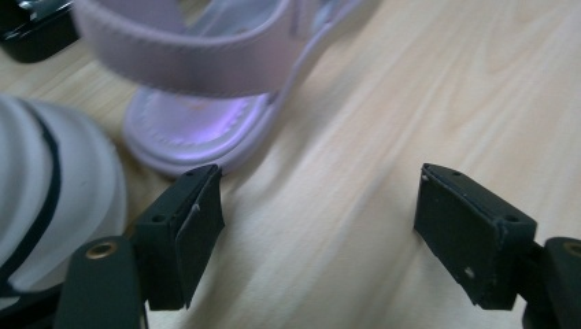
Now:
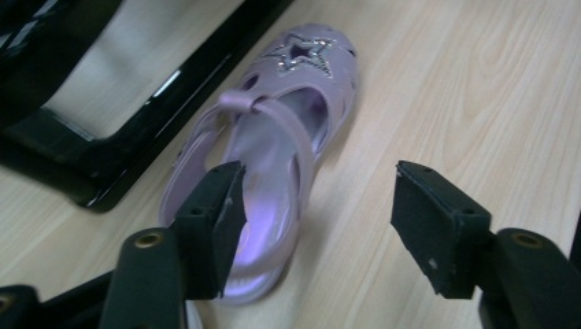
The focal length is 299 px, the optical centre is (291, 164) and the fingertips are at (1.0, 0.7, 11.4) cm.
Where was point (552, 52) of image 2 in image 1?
out of view
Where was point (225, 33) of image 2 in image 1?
out of view
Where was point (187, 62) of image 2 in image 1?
out of view
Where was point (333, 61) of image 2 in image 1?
out of view
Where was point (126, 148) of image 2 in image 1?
out of view
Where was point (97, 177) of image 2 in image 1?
[28, 10]
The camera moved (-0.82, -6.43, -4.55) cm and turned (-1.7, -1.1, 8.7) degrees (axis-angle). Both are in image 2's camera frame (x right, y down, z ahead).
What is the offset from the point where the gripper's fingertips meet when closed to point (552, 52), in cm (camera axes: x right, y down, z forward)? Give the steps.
Match in image 1: out of view, so can't triangulate
Depth ≈ 21.3 cm
Right of the camera ≈ 18.9 cm
Down from the camera ≈ -8.1 cm
From the fingertips = (right, down, depth) - fingertips = (18.9, -8.1, 21.3) - (1.0, 0.7, 11.4) = (17.9, -8.8, 9.9) cm
If I closed now, would that point be between the fingertips? no
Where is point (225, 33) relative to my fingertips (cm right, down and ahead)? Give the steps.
Match in image 1: out of view, so can't triangulate
Depth ≈ 22.8 cm
Right of the camera = (x - centre x) × depth / focal length = (225 - 291) × 22.8 / 299 = -5.0 cm
Down from the camera = (y - centre y) × depth / focal length = (33 - 164) × 22.8 / 299 = -10.0 cm
From the fingertips = (right, down, depth) - fingertips = (-5.0, -10.0, 22.8) - (1.0, 0.7, 11.4) = (-6.0, -10.7, 11.4) cm
If I closed now, would that point be between the fingertips? no
